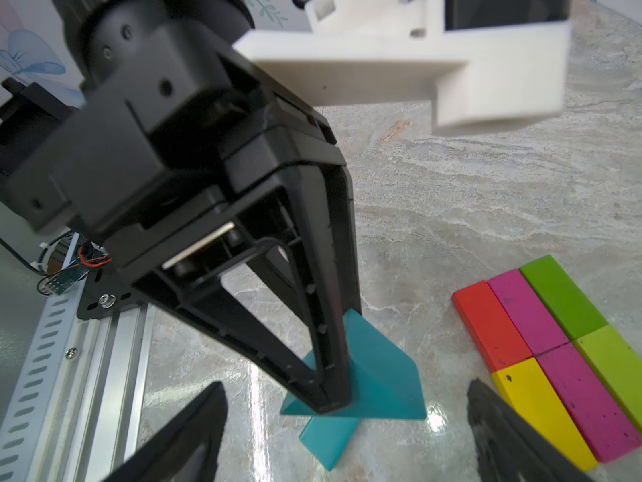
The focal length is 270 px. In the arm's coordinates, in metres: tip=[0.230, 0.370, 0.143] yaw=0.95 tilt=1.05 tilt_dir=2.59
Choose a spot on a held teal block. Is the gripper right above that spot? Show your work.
Held teal block: at (382, 374)
Spot straight below the gripper: (352, 395)
Offset right in the image ≈ 0.011 m
Offset up in the image ≈ 0.007 m
Image right, in the arm's axes = (cos(yaw), sin(yaw)) = (cos(0.95), sin(0.95)) = (0.582, 0.813)
Image up, in the arm's axes = (-sin(yaw), cos(yaw)) = (-0.813, 0.582)
Move = offset right × image right + offset up × image up = 0.011 × (0.582, 0.813) + 0.007 × (-0.813, 0.582) = (0.001, 0.013) m
Target = tip + move = (0.230, 0.370) + (0.001, 0.013) = (0.231, 0.383) m
Distance to move = √(0.001² + 0.013²) = 0.013 m
Lined up (within 0.02 m)? 0.013 < 0.02, so yes
